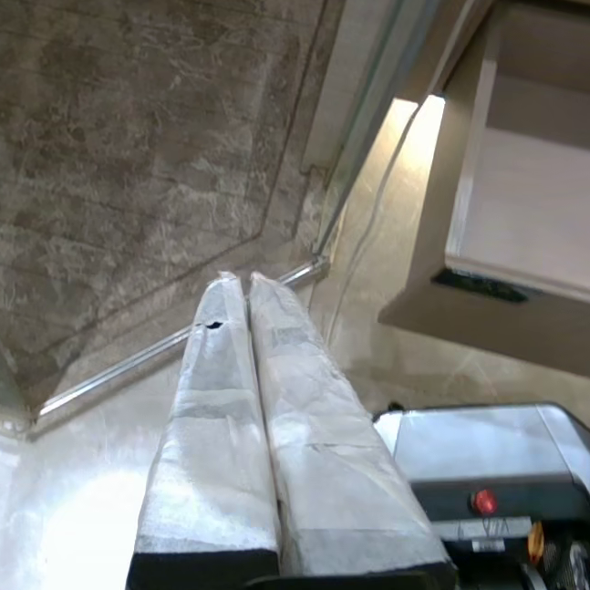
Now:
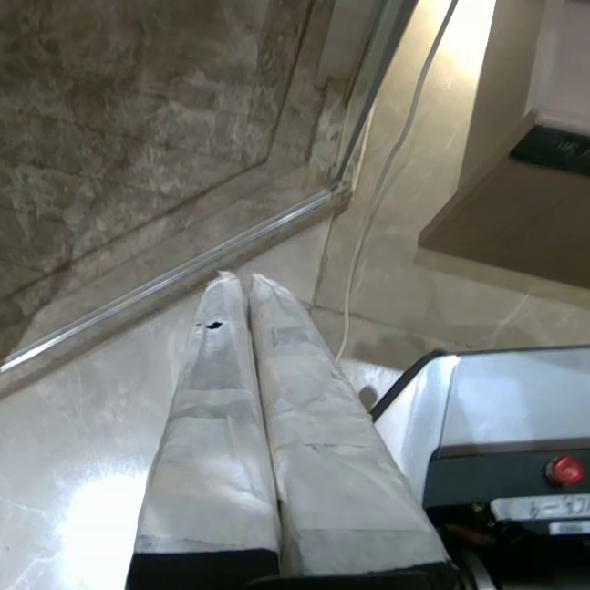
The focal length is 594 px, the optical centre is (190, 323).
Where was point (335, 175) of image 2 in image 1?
[316, 250]
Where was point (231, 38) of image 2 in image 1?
[229, 128]
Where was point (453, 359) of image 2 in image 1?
[401, 414]
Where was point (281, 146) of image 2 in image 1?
[272, 222]
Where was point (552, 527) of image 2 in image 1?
[473, 545]
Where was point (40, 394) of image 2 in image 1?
[72, 432]
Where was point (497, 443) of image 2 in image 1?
[433, 479]
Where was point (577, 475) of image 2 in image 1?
[492, 505]
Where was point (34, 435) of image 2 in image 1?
[67, 466]
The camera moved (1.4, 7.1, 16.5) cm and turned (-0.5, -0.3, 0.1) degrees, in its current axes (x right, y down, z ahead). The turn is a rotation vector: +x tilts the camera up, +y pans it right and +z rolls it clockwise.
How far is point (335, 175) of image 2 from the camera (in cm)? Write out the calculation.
Match in image 1: (316, 250)
Lens distortion: small
Corrected for the turn = (316, 250) rotated by (0.5, 0.3, -0.1) degrees = (319, 244)
Disparity in y = 244 - 175 = 69 px
Pixels from centre = 244 - 323 = -79 px
Depth = (focal length × move down - pixels from centre × move ahead) / disparity = (594 × 7.1 - (-79) × 16.5) / 69 = (4217.4 - (-1303.5)) / 69 = 5520.9 / 69 = 80.0 cm
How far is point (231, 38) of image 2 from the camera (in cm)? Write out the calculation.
Match in image 1: (229, 128)
Lens distortion: small
Corrected for the turn = (229, 128) rotated by (0.5, 0.3, -0.1) degrees = (232, 122)
Disparity in y = 122 - 38 = 84 px
Pixels from centre = 122 - 323 = -201 px
Depth = (focal length × move down - pixels from centre × move ahead) / disparity = (594 × 7.1 - (-201) × 16.5) / 84 = (4217.4 - (-3316.5)) / 84 = 7533.9 / 84 = 89.7 cm
